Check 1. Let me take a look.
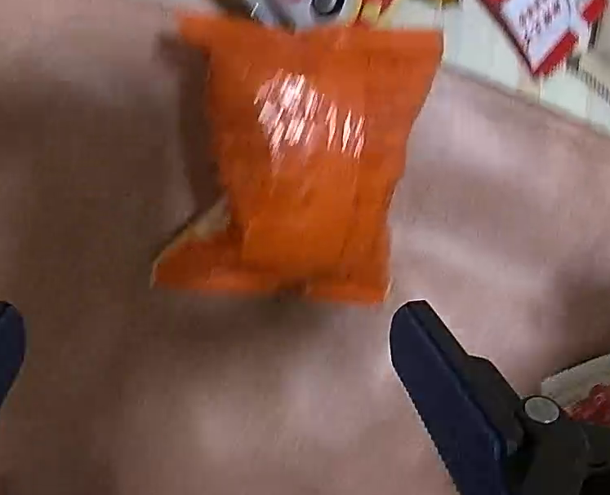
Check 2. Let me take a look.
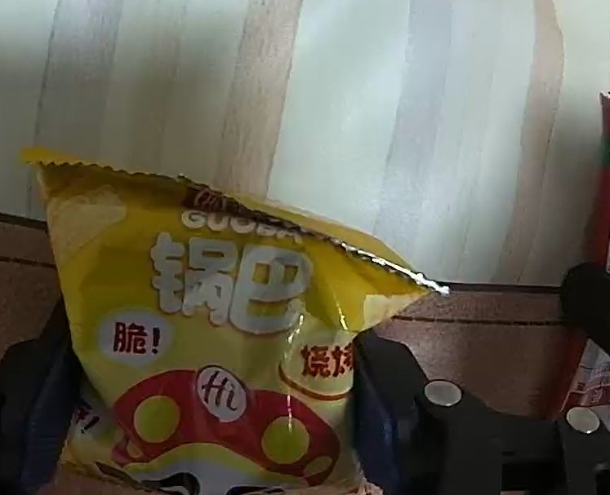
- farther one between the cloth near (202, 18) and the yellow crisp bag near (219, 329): The cloth
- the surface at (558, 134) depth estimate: 149 mm
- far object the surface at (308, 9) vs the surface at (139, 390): The surface at (308, 9)
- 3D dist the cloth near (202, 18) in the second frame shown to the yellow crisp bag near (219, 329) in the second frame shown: 79 mm
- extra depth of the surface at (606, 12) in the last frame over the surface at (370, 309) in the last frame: 58 mm
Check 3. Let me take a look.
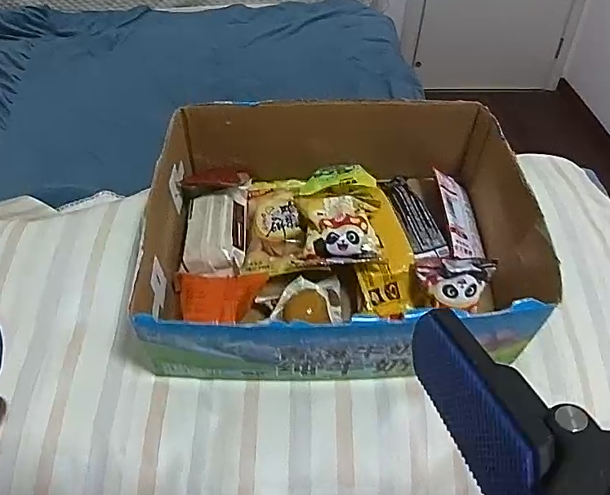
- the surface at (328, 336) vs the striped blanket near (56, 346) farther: The striped blanket near (56, 346)
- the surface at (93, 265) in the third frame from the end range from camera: 148 mm
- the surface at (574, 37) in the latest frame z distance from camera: 1903 mm
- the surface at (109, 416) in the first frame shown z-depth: 158 mm
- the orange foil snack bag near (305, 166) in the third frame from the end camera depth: 125 mm
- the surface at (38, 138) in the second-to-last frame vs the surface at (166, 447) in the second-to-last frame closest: The surface at (166, 447) in the second-to-last frame
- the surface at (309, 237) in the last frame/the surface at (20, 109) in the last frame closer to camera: The surface at (309, 237) in the last frame
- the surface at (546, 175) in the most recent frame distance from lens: 583 mm
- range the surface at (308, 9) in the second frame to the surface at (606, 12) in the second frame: 120 mm
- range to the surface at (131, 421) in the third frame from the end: 160 mm
